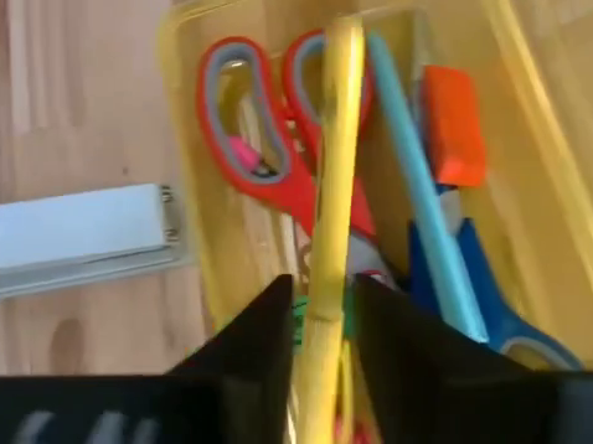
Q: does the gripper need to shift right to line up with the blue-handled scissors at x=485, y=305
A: Yes.
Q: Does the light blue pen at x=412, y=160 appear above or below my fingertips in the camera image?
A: Above.
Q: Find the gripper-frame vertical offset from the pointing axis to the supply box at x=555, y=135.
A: Up 1.2 inches.
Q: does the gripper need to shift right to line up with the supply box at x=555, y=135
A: Yes.
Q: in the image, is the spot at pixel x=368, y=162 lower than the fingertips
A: No.
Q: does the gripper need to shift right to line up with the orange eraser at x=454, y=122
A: Yes.
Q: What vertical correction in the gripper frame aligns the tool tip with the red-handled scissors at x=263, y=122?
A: Up 1.4 inches.
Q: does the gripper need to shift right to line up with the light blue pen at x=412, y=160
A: Yes.
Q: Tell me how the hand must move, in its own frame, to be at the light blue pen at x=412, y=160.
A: Right 1.3 inches; up 1.0 inches; forward 1.6 inches.
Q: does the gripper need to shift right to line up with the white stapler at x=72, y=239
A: No.
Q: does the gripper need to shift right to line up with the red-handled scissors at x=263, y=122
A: No.
